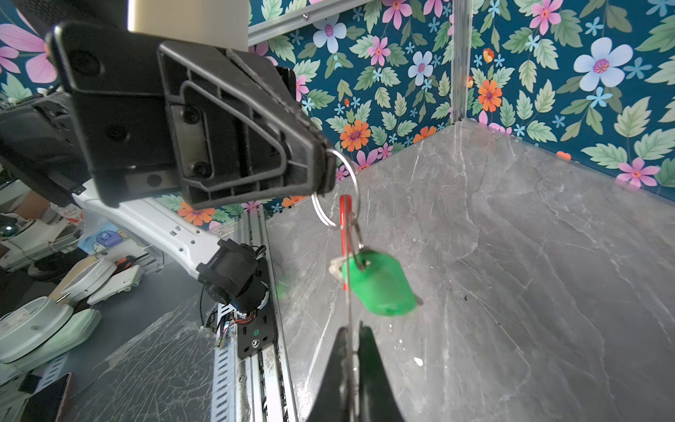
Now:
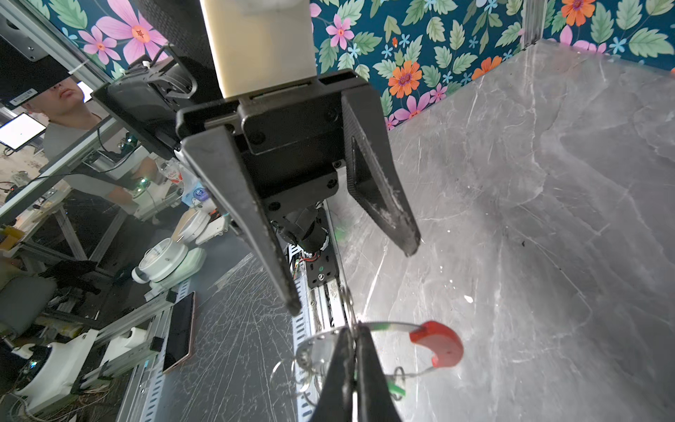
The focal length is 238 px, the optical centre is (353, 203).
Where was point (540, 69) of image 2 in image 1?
[466, 141]
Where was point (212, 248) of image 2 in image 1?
[111, 309]
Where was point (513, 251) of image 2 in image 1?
[457, 306]
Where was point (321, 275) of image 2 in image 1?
[256, 340]
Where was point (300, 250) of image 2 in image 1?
[231, 309]
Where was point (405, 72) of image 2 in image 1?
[356, 129]
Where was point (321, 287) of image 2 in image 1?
[254, 356]
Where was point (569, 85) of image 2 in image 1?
[490, 156]
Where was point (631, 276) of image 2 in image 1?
[557, 329]
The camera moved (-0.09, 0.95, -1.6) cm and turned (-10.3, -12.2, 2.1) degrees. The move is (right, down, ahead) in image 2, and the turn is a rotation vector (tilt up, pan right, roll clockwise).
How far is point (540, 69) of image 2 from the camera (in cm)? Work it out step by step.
Same point in image 1: (466, 141)
Lens distortion: small, but non-square pixels can throw off triangulation
Depth ≈ 59.3 cm
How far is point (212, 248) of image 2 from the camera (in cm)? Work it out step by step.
Same point in image 1: (111, 309)
Lens distortion: small
Without the rotation = (111, 309) rotated by (10.3, 12.2, -2.1) degrees = (209, 255)
Disparity in y = 255 - 248 = 7 px, too small to triangulate
Depth ≈ 73.5 cm
